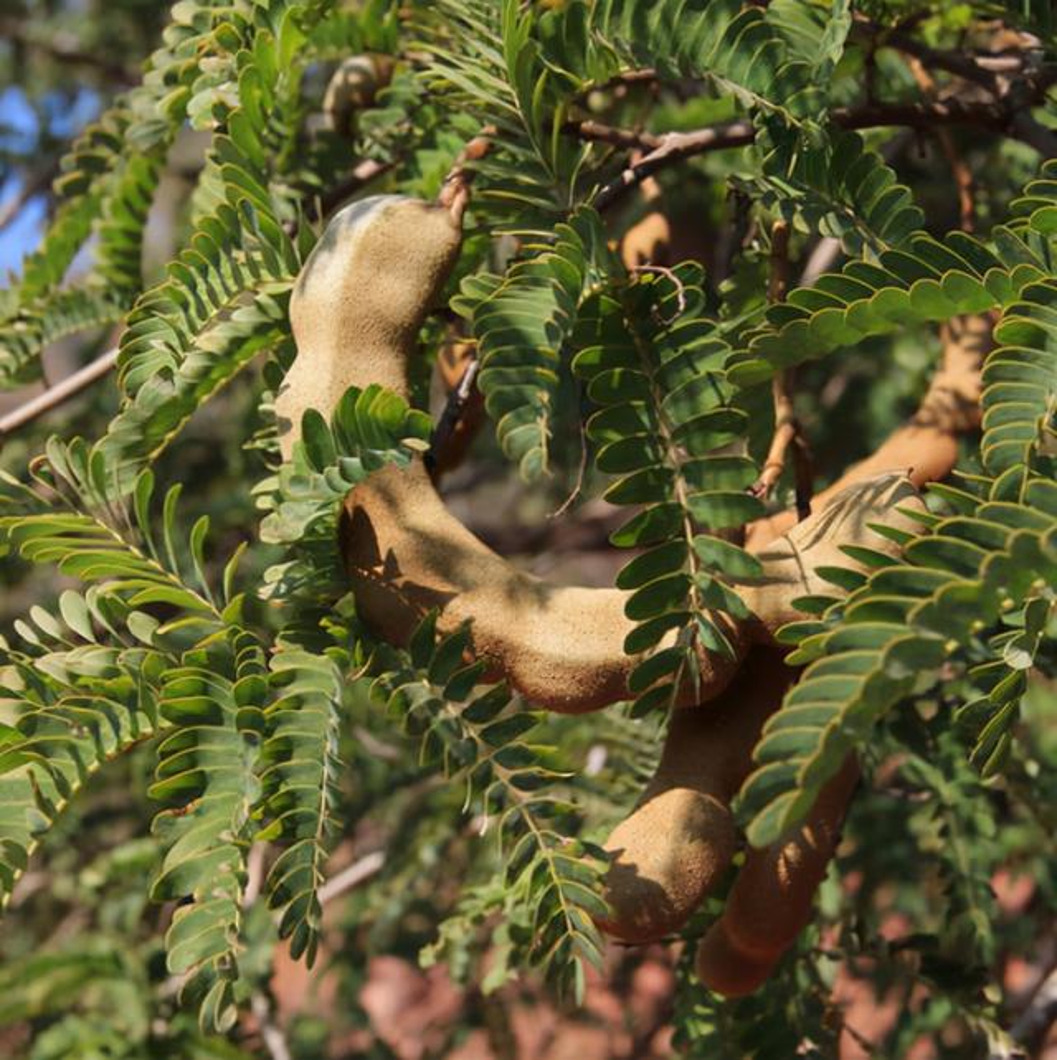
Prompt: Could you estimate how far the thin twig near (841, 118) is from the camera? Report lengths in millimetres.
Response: The thin twig near (841, 118) sits about 436 millimetres away.

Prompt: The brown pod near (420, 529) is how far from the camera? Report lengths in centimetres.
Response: 37.7 centimetres, roughly.

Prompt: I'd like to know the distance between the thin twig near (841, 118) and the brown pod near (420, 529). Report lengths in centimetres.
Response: roughly 12.3 centimetres

